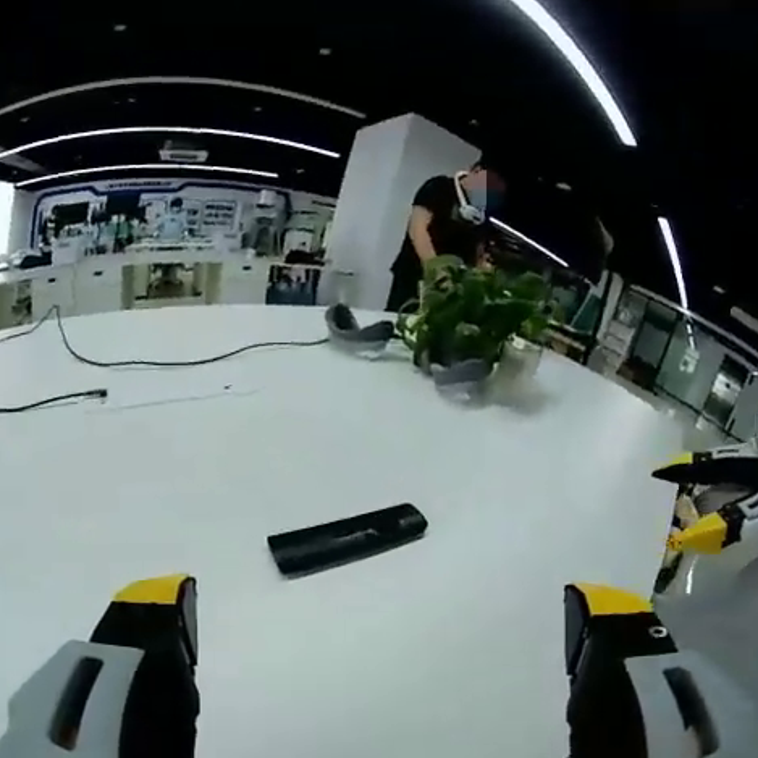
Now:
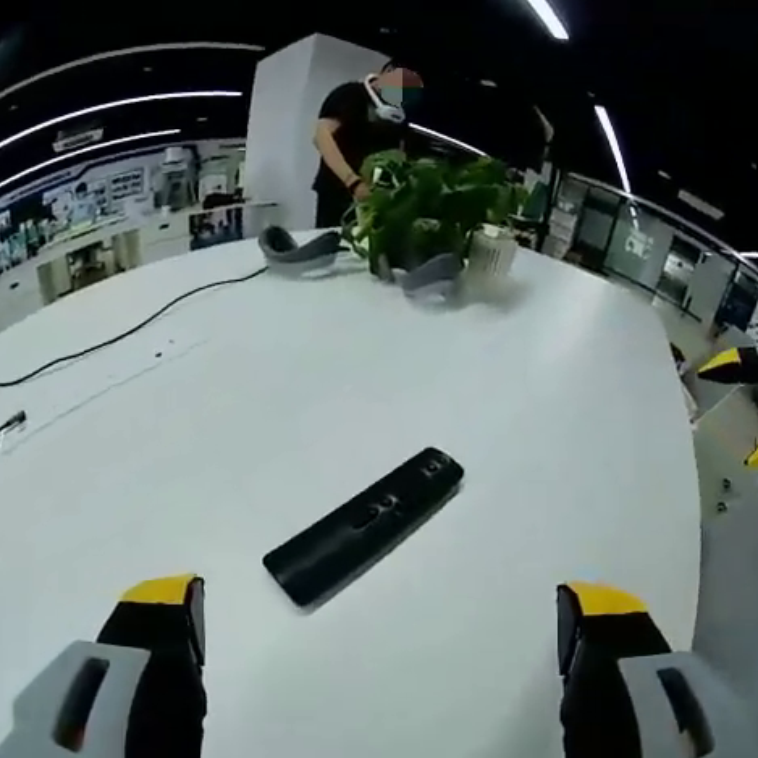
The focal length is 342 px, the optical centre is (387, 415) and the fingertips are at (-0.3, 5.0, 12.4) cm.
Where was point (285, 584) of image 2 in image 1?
[277, 557]
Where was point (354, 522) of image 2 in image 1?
[336, 533]
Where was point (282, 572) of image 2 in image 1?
[278, 551]
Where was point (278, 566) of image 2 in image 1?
[276, 546]
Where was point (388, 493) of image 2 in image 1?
[367, 525]
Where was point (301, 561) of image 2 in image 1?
[293, 549]
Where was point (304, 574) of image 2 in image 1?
[292, 560]
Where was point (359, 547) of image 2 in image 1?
[335, 550]
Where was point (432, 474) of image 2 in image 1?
[403, 521]
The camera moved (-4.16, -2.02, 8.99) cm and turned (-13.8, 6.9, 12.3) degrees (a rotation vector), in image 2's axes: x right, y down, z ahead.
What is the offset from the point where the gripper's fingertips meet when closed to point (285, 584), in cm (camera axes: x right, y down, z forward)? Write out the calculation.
Match in image 1: (277, 557)
Lens distortion: significant, but it mostly cancels in the depth
With the camera's turn undone = (277, 557) rotated by (13.8, -6.9, -12.3) degrees = (264, 495)
Shift in y = 495 − 584 = -89 px
Pixels from centre = 495 − 415 = 80 px
Depth = (focal length × move down − pixels from centre × move ahead) / shift = (342 × (-2.02) − 80 × 8.99) / (-89) = (-690.84 − 719.2) / (-89) = -1410.04 / (-89) = 15.8 cm
Right of the camera ≈ -5.3 cm
Down from the camera ≈ 8.8 cm
Offset = (right, down, depth) − fingertips = (-5.3, 8.8, 15.8) − (-0.3, 5.0, 12.4) = (-5.0, 3.8, 3.4) cm
Between the fingers? no
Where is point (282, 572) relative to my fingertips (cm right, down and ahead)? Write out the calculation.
Match in image 1: (278, 551)
Lens distortion: significant, but it mostly cancels in the depth
With the camera's turn undone = (278, 551) rotated by (13.8, -6.9, -12.3) degrees = (263, 490)
Shift in y = 490 − 572 = -82 px
Pixels from centre = 490 − 415 = 75 px
Depth = (focal length × move down − pixels from centre × move ahead) / shift = (342 × (-2.02) − 75 × 8.99) / (-82) = (-690.84 − 674.25) / (-82) = -1365.09 / (-82) = 16.6 cm
Right of the camera ≈ -5.7 cm
Down from the camera ≈ 8.5 cm
Offset = (right, down, depth) − fingertips = (-5.7, 8.5, 16.6) − (-0.3, 5.0, 12.4) = (-5.4, 3.5, 4.2) cm
Between the fingers? no
